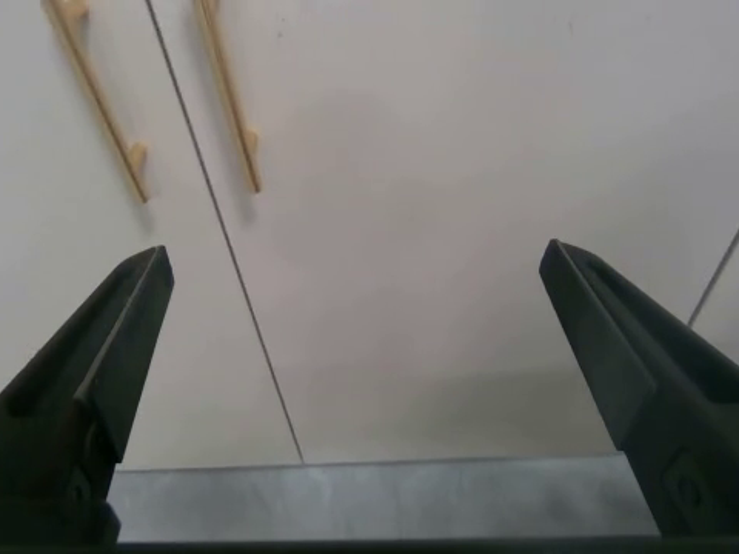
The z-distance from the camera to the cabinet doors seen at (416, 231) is 0.393m.
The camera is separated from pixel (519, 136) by 0.339m.
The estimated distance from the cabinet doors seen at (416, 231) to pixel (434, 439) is 0.339m.
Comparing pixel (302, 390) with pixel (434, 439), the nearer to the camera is pixel (302, 390).
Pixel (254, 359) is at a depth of 0.502m.
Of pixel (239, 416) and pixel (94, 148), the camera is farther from pixel (239, 416).
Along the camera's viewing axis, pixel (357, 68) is 0.301m out.
